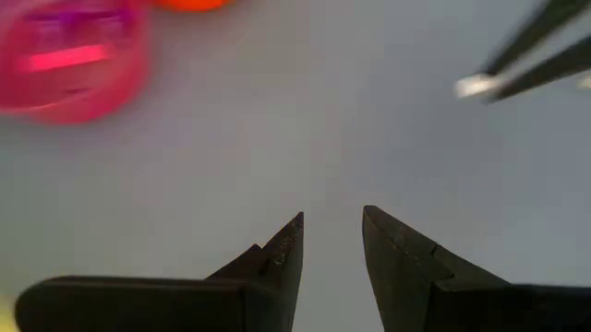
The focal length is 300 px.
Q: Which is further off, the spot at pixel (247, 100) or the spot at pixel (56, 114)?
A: the spot at pixel (247, 100)
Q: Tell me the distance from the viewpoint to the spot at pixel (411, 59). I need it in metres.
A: about 0.26 metres
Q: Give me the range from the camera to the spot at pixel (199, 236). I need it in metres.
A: about 0.19 metres
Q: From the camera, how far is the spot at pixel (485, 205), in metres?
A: about 0.24 metres
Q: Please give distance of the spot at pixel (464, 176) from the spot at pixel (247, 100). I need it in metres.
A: about 0.18 metres
